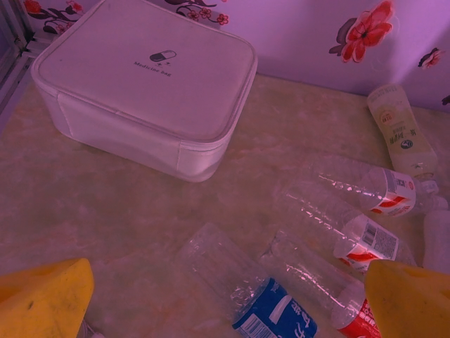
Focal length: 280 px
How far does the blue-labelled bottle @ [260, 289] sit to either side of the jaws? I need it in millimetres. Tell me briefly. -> About 35 millimeters to the right.
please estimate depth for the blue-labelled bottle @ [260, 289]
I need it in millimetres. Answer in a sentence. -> The camera is 297 millimeters from the blue-labelled bottle @ [260, 289].
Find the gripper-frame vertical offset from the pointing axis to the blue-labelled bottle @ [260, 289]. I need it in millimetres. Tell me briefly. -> 186 millimeters down in the wrist view.
